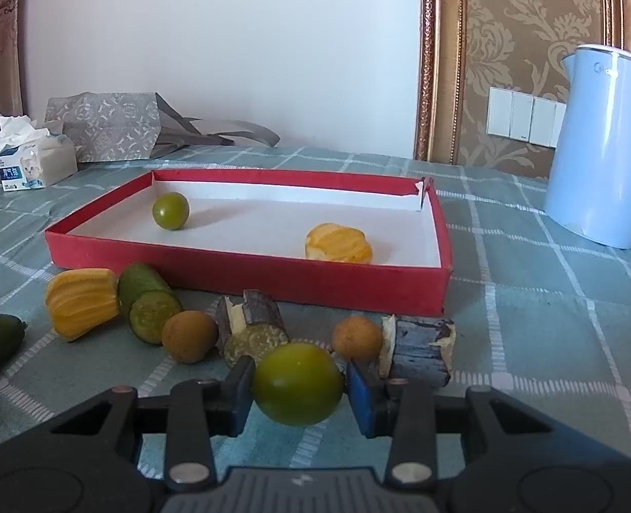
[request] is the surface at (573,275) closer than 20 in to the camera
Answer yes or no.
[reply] yes
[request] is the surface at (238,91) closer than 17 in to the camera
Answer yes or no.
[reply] no
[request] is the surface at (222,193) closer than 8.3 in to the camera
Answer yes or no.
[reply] no
